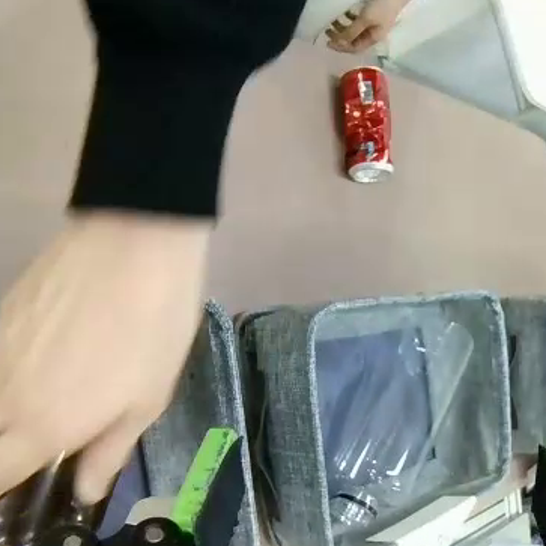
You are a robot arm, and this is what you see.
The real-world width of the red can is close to 5.1 cm.
